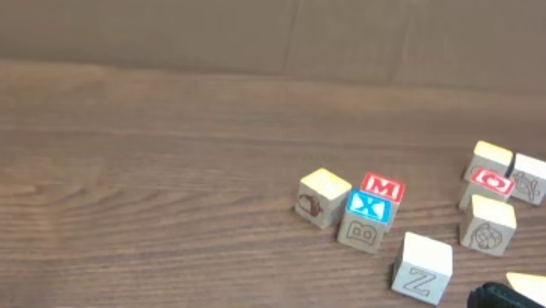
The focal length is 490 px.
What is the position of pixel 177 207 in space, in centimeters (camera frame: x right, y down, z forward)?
(-7.6, 4.2, 38.2)

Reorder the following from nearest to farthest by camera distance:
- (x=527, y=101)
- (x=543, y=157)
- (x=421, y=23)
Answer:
(x=543, y=157)
(x=421, y=23)
(x=527, y=101)

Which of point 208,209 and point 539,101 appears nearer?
point 208,209

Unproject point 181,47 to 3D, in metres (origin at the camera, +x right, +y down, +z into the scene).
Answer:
(-0.116, -0.134, 0.605)

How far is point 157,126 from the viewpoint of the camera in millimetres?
485

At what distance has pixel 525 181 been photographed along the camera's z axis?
0.468 meters

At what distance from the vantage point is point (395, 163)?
19.58 inches

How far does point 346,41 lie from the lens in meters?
0.638

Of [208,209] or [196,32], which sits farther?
[196,32]

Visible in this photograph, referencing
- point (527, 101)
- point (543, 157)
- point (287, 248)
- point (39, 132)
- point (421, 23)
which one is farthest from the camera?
point (527, 101)

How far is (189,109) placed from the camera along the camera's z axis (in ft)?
1.719

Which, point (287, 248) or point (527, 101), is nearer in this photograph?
point (287, 248)

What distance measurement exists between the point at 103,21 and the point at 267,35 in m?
0.204

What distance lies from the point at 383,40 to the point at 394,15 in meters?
0.032

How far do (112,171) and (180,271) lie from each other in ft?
0.415

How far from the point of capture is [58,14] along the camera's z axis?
55.9 cm

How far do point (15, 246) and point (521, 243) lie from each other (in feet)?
1.267

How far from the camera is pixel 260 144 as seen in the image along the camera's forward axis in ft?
1.603

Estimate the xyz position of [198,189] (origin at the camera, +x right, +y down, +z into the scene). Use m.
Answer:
(-0.064, 0.030, 0.409)

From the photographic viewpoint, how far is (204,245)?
354 millimetres

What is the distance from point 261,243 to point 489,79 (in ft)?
1.577

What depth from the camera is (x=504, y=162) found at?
47.2 cm

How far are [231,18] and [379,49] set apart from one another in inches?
7.75
